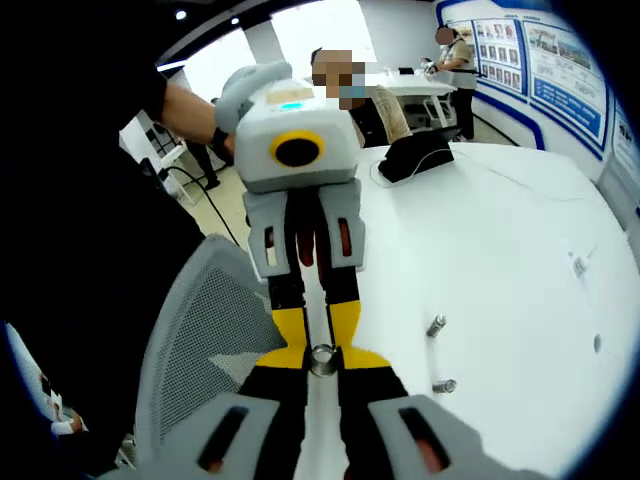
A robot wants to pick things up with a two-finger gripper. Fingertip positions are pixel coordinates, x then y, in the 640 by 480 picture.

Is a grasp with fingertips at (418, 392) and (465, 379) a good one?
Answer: Yes

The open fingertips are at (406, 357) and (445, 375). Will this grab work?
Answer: No

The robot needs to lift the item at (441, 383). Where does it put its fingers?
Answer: [[425, 390], [458, 384]]

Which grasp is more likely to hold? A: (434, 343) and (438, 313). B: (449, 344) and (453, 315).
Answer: A

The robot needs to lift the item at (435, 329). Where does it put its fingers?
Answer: [[424, 319], [446, 336]]

